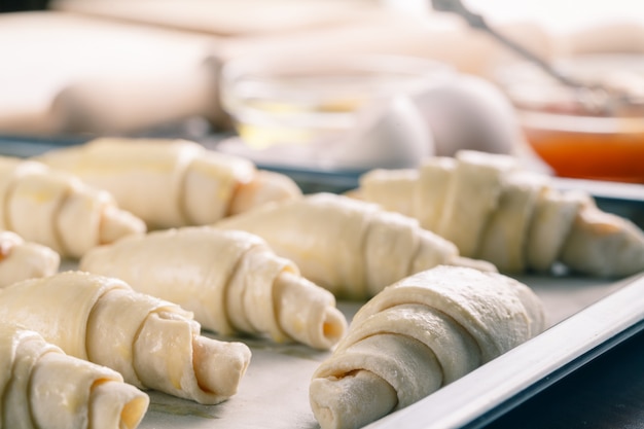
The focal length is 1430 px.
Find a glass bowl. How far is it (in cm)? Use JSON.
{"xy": [313, 94], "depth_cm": 70.8}
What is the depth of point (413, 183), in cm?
56.5
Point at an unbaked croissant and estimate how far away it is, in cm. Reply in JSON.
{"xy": [347, 243], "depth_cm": 52.2}
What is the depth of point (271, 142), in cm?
71.0
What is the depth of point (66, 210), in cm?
56.2
